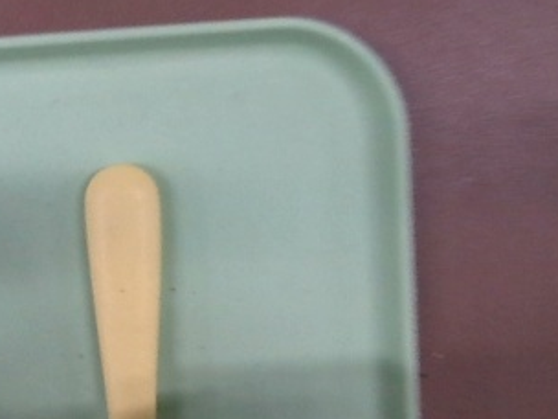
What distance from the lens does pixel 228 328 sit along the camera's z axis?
219 mm

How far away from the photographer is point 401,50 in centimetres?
22.3

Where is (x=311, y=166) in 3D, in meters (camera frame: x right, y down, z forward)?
(0.009, -0.013, 0.219)

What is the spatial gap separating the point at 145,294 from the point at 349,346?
0.066 metres

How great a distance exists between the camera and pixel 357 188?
221mm

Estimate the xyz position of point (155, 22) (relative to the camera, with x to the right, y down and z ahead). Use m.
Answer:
(-0.038, -0.057, 0.214)

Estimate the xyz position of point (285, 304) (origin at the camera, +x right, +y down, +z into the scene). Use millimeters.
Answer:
(1, 29, 221)

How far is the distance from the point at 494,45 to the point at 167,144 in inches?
4.10

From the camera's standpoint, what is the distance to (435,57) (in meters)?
0.224

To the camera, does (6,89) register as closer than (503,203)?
Yes

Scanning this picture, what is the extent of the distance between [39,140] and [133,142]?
1.12 inches

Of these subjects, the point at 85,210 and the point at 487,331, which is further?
the point at 487,331

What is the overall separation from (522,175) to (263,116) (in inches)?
3.24

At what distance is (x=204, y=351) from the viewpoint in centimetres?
21.9

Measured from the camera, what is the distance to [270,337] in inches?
8.71

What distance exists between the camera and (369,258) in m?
0.223

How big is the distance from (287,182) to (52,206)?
72 millimetres

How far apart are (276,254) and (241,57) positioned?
0.061 meters

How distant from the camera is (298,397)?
0.223 m

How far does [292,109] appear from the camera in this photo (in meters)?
0.218

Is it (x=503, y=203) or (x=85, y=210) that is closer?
(x=85, y=210)
